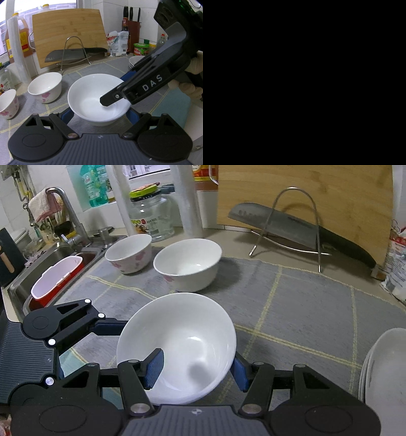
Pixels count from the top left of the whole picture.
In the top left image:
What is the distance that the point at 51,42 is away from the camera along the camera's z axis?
0.317 metres

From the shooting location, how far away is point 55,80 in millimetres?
276

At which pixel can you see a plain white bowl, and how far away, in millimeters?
[91, 96], 193 millimeters

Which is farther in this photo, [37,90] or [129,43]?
[129,43]

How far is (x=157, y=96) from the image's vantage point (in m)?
0.248

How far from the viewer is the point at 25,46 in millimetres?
300

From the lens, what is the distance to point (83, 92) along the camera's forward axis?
0.609ft

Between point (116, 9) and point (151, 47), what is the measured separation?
0.350 m

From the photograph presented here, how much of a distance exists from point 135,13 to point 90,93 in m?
0.680

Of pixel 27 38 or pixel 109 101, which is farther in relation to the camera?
pixel 27 38

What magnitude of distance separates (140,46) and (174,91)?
0.329 m

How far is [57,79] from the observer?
0.270 meters

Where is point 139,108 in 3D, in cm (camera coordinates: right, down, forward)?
(9.9, 5.8, 21.9)

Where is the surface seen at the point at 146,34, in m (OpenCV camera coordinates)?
(0.326, -0.355, 0.541)

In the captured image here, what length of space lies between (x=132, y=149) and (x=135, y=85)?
0.054 meters

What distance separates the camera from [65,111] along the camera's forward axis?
11.5 cm

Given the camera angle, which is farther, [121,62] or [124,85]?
[121,62]

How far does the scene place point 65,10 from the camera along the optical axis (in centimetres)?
31.2
